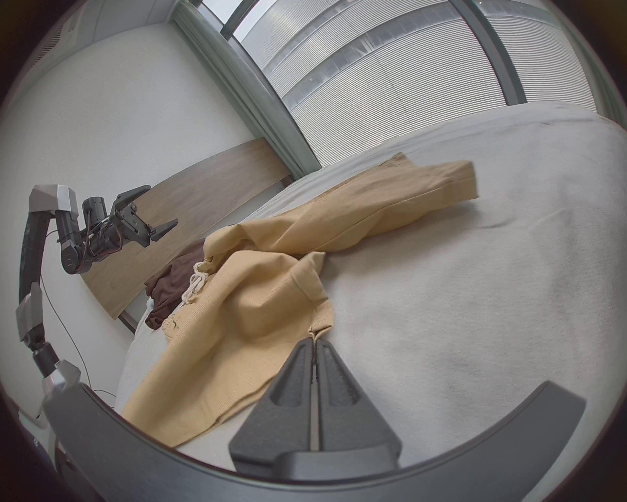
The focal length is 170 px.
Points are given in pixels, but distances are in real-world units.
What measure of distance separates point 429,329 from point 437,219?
84 millimetres

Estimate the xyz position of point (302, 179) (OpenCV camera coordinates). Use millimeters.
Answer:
(-76, -501, 1138)

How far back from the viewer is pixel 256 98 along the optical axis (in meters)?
0.939

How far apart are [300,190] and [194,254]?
0.433 metres

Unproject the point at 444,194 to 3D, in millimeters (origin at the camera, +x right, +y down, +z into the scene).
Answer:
(83, -35, 87)

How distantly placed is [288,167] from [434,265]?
1.436 metres

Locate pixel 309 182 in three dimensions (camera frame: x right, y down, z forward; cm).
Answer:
(-1.9, -30.7, 72.9)

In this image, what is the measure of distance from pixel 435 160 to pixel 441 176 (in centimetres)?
16.3

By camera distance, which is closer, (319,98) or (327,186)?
(327,186)

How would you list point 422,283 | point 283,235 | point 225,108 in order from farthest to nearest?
1. point 225,108
2. point 283,235
3. point 422,283

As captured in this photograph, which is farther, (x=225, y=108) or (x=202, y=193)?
(x=225, y=108)

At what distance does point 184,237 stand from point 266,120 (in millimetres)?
1005

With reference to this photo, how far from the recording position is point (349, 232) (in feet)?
0.396

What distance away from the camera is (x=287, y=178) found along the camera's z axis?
52.31 inches

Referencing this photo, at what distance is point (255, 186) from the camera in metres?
1.110

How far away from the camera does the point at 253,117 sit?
1.075m

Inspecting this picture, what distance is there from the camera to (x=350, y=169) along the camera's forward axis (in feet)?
1.561

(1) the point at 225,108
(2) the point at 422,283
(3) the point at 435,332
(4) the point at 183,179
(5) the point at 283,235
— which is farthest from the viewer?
(1) the point at 225,108

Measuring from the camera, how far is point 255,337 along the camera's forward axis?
0.108 meters

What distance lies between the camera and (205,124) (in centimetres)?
93.1

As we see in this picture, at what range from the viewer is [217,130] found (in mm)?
1003

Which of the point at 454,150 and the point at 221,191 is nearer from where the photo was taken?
the point at 454,150

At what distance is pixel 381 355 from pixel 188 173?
1.184 metres
